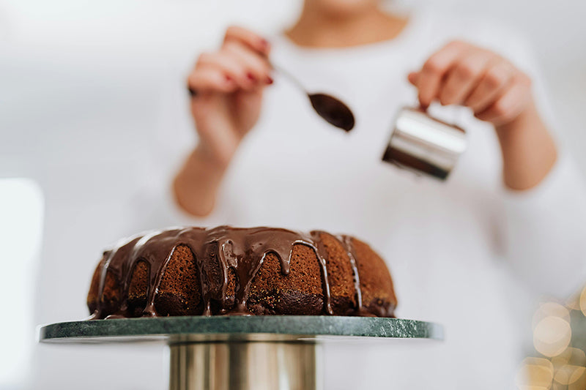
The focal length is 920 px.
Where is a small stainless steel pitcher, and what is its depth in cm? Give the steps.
Pixel: (425, 144)
Opposite edges: (391, 135), (461, 154)
Apparent span = sqrt((461 - 391)**2 + (154 - 135)**2) = 73 px
Real span ~ 6.8 cm
Depth = focal length * real span / apparent span = 920 * 6.8 / 73 = 85.7 cm
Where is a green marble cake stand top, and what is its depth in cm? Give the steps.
Pixel: (237, 330)
Opposite edges: (38, 330), (439, 327)
Apparent span = sqrt((439 - 38)**2 + (330 - 327)**2) = 401 px
Real span ~ 28.2 cm
Depth = focal length * real span / apparent span = 920 * 28.2 / 401 = 64.7 cm
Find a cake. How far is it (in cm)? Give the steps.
Pixel: (241, 274)
Opposite edges: (94, 274), (390, 276)
Apparent span = sqrt((390 - 94)**2 + (276 - 274)**2) = 296 px
Real span ~ 23.8 cm
Depth = focal length * real span / apparent span = 920 * 23.8 / 296 = 74.0 cm
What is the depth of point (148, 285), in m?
0.735
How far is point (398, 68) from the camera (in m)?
1.235
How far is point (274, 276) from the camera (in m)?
0.727
